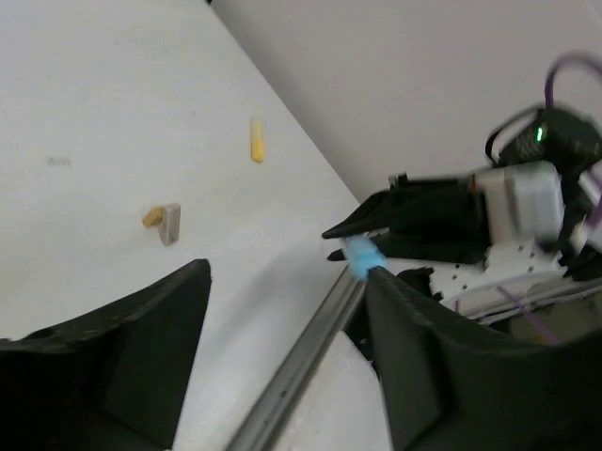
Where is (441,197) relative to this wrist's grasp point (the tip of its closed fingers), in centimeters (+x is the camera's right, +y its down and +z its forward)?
(11.6, -4.1, 13.9)

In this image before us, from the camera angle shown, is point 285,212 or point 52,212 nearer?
point 52,212

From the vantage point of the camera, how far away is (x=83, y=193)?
443 mm

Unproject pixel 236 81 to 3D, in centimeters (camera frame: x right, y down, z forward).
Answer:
(-13.8, -31.7, 78.9)

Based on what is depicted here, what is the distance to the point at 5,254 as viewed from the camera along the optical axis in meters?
0.36

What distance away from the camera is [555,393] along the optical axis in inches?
1.68

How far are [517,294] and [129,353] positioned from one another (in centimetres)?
92.0

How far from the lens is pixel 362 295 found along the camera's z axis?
0.71 meters

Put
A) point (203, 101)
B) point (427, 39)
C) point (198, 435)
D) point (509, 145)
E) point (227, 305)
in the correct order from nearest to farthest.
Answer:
point (509, 145)
point (198, 435)
point (227, 305)
point (203, 101)
point (427, 39)

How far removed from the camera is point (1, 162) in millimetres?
397

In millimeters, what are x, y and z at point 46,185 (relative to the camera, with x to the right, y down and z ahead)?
(-291, -50, 418)

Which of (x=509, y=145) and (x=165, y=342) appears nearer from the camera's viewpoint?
(x=165, y=342)

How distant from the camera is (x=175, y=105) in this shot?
62.5 centimetres

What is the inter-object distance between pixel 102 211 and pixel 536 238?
45.1 cm

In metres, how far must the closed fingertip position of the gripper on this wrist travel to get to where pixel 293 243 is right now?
0.52

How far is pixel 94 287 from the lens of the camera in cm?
40.3

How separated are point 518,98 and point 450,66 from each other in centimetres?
14.6

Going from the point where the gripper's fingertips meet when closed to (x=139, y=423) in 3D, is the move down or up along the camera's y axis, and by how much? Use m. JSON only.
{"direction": "down", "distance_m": 0.030}

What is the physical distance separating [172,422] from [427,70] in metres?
0.82

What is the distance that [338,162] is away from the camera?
3.085 feet

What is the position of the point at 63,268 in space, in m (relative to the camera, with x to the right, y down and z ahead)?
(-0.254, 0.042, 0.391)

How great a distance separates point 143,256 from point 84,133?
0.18 metres

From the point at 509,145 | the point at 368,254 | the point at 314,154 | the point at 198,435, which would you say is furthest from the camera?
the point at 314,154

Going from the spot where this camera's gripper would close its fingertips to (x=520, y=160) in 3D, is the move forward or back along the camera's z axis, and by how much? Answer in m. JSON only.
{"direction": "forward", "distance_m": 0.155}

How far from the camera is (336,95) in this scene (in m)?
0.88

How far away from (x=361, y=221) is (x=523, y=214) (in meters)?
0.12

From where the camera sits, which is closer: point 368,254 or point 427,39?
point 368,254
